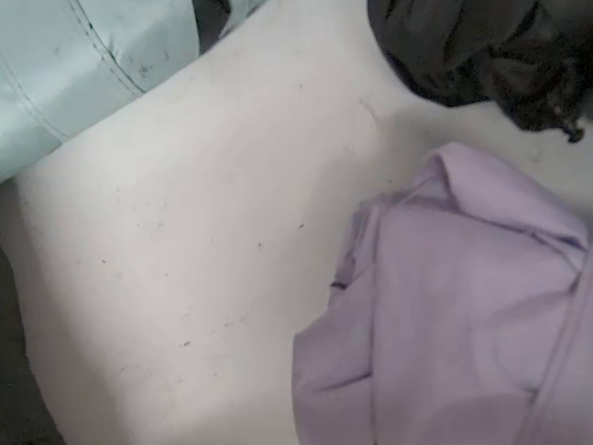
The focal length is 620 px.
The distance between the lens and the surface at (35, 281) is 8.3 inches.
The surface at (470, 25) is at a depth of 5.6 inches.
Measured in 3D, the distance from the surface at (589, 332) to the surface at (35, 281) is 6.8 inches.
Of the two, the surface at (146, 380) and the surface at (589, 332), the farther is the surface at (146, 380).
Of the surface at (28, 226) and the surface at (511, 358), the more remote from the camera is the surface at (28, 226).
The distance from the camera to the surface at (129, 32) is 7.6 inches.
